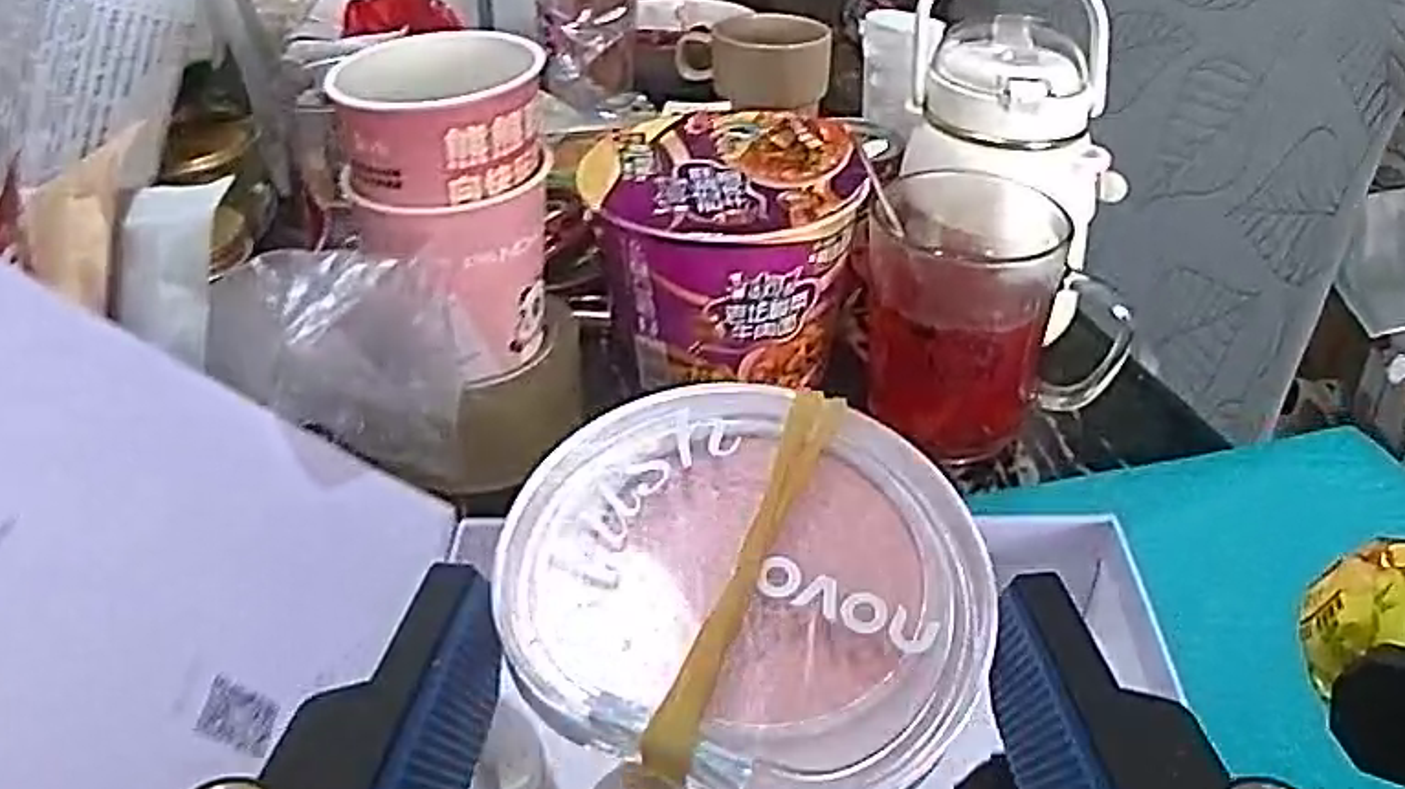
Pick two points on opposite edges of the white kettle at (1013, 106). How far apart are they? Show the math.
True span ≈ 8.9 cm
Opposite edges: (910, 96), (1096, 115)
Span in pixels = sqrt((1096 - 910)^2 + (115 - 96)^2) = 187 px
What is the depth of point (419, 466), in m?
0.401
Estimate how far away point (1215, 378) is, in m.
0.725
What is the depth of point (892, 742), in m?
0.104
